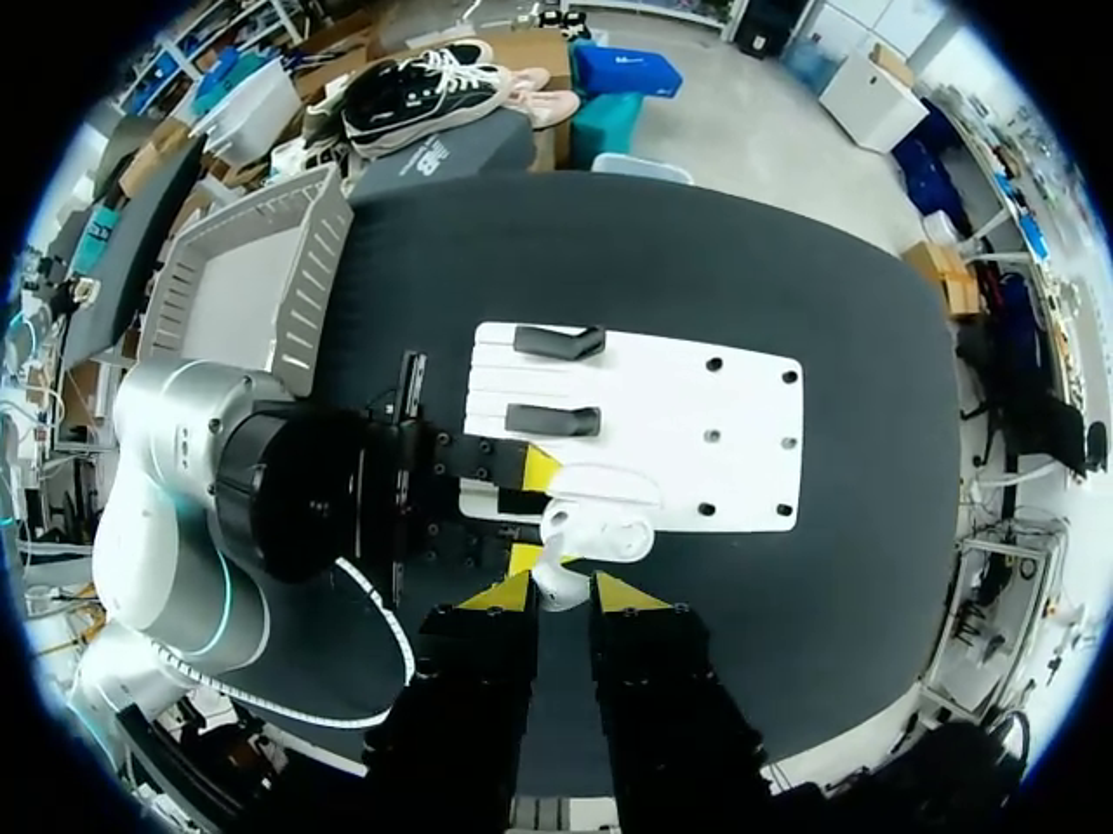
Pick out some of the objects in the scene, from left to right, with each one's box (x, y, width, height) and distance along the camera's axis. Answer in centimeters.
gray shoe box: [348, 108, 188, 97], 44.8 cm
white mounting board: [461, 323, 344, 209], 28.8 cm
white plastic bin: [591, 153, 103, 33], 86.9 cm

